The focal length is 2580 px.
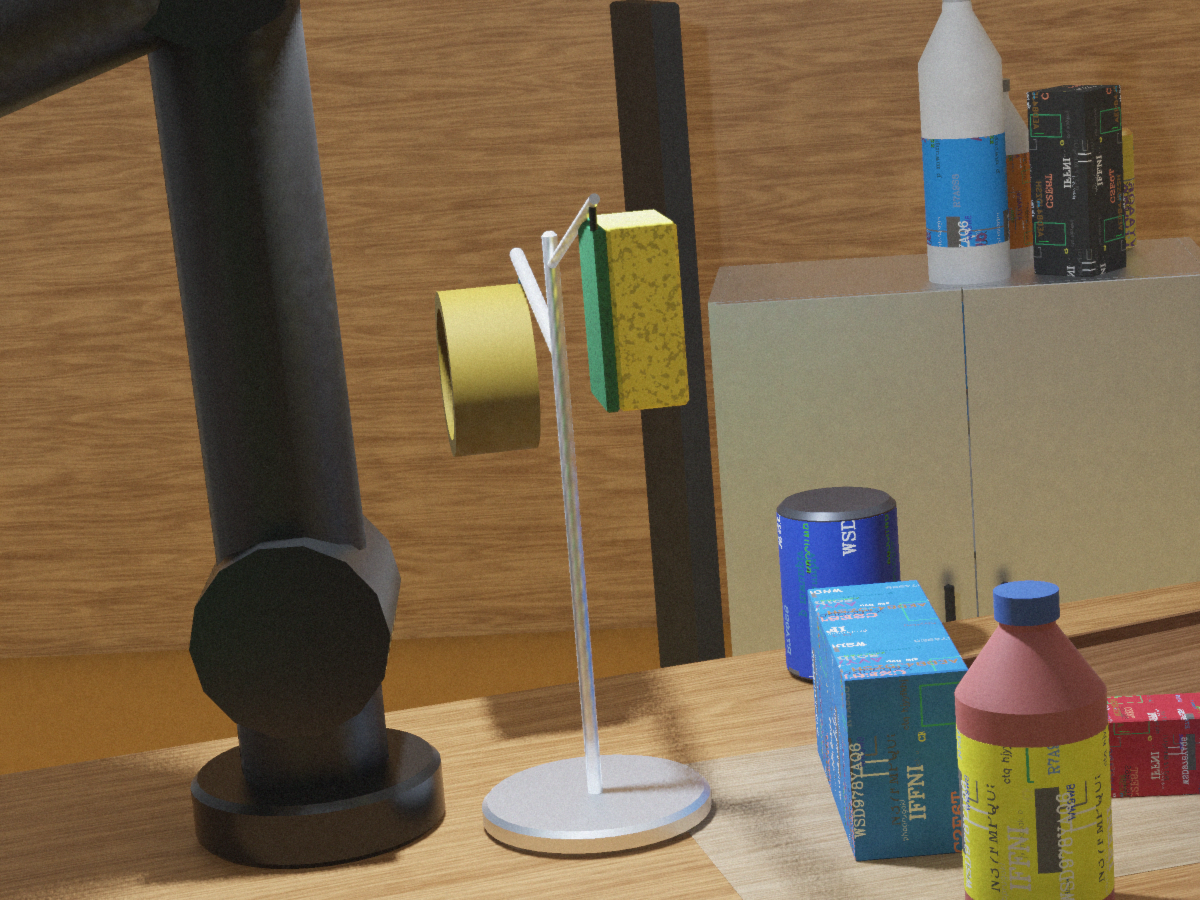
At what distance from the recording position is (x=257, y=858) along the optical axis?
4.438ft

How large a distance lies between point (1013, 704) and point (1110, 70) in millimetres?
2912

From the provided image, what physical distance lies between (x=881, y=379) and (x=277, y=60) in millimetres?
1518

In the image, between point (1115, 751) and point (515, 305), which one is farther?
point (515, 305)

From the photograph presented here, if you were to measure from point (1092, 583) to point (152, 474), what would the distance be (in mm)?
1927

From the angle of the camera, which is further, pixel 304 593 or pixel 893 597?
pixel 893 597

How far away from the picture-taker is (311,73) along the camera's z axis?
13.282 feet

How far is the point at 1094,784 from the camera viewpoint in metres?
1.178

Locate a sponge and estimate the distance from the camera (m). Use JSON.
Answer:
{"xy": [634, 311], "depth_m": 1.176}

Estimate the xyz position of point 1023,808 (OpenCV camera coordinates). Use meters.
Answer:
(0.193, 0.163, 1.172)

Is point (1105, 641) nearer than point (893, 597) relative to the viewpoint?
No

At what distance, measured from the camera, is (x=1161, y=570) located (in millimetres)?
2756

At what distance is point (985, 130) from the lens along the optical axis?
270.8 cm

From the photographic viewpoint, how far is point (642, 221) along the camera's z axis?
118.0 centimetres

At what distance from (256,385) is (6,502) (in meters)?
3.042

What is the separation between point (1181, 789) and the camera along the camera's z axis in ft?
4.442

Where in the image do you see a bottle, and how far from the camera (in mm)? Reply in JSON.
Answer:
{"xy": [1034, 759], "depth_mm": 1166}

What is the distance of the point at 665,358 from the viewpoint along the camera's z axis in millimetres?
1182

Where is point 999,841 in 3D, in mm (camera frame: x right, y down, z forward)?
(183, 180, 1182)
